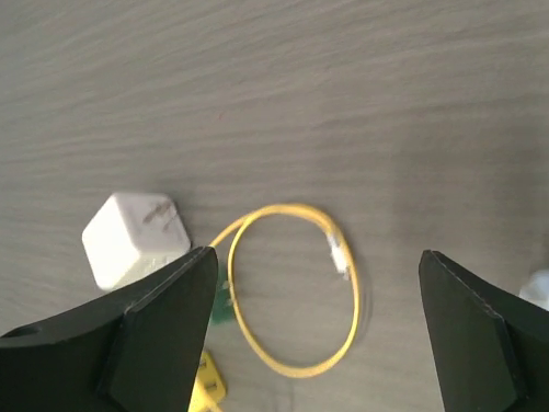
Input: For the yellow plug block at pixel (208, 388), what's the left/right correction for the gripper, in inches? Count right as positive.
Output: -3.3
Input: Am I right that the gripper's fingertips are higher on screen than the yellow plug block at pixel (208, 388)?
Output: yes
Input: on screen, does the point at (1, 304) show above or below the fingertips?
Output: below
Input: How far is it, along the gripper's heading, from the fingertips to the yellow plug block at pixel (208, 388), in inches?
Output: 0.9
